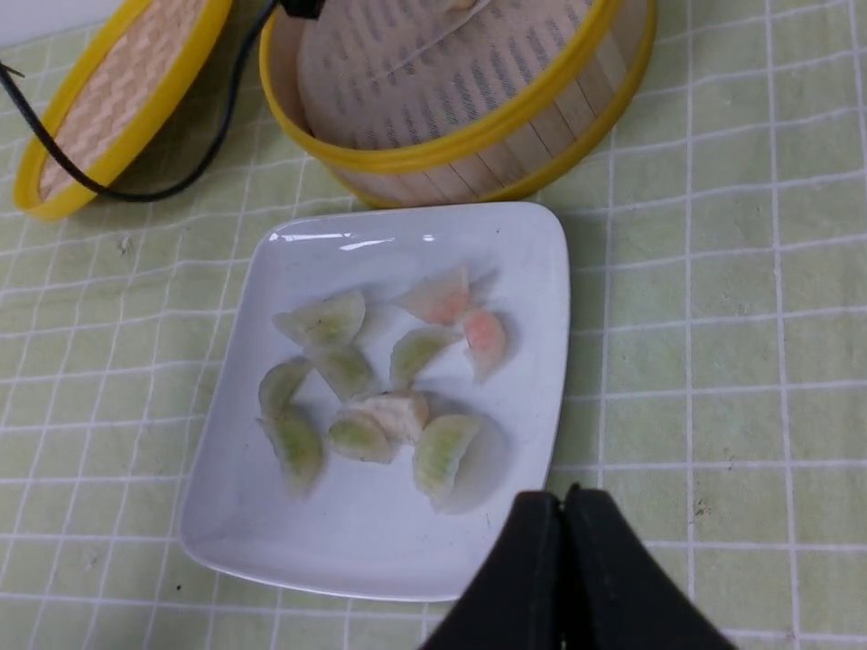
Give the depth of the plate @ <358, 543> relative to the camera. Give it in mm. I'd estimate 468 mm.
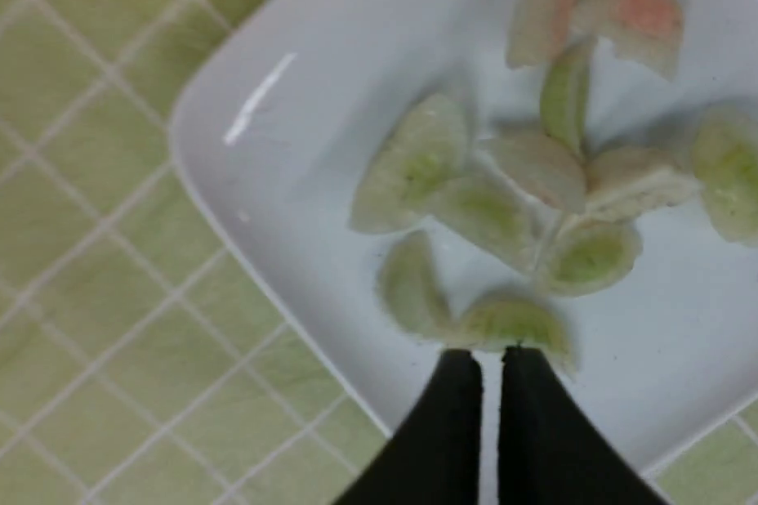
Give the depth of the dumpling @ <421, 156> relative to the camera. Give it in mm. I'd estimate 279 mm.
